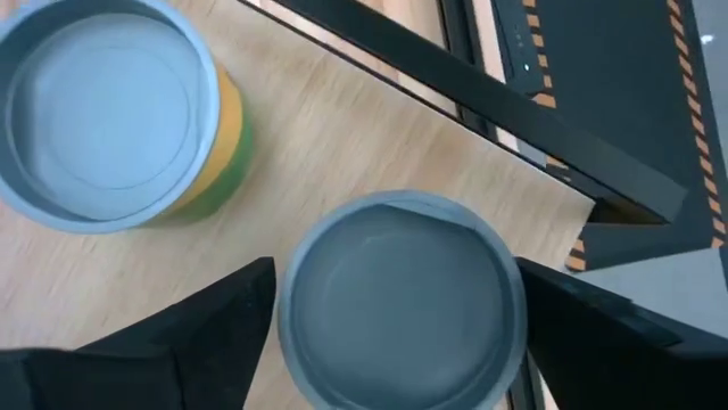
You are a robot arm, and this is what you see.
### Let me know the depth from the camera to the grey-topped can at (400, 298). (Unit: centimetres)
It's about 10.2 centimetres away.

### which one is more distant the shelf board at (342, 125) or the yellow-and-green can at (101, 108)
My answer is the shelf board.

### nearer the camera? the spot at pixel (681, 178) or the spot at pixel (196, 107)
It looks like the spot at pixel (196, 107) is nearer.

